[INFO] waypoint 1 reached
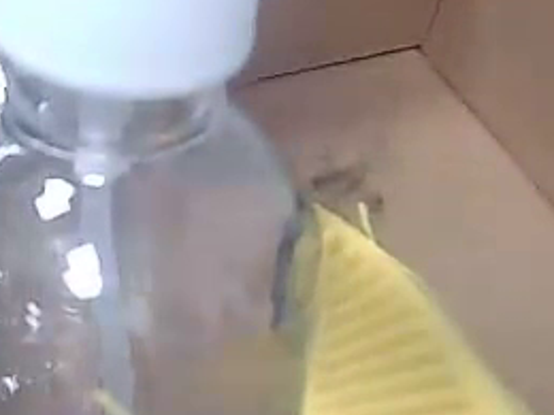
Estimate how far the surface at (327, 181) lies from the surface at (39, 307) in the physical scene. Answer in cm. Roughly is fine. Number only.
17
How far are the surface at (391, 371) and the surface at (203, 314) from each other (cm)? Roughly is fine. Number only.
2
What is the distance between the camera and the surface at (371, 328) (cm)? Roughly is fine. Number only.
11
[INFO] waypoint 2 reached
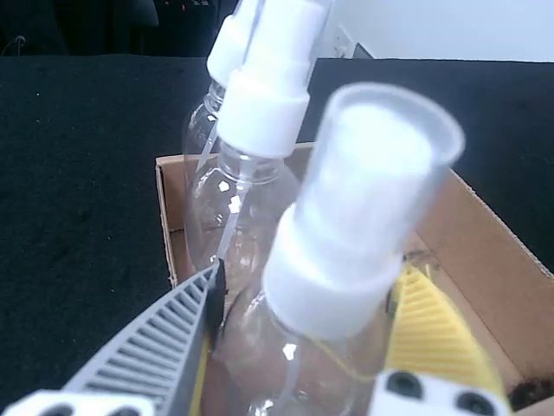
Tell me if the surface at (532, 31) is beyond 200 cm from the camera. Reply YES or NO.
NO
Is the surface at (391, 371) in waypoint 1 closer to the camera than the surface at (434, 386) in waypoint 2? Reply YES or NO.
NO
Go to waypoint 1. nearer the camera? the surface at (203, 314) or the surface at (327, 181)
surface at (203, 314)
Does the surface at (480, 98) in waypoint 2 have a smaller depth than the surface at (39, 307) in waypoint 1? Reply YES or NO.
NO
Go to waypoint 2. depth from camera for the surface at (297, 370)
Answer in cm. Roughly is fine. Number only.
10
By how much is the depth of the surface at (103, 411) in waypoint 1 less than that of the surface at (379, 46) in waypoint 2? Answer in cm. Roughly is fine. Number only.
125
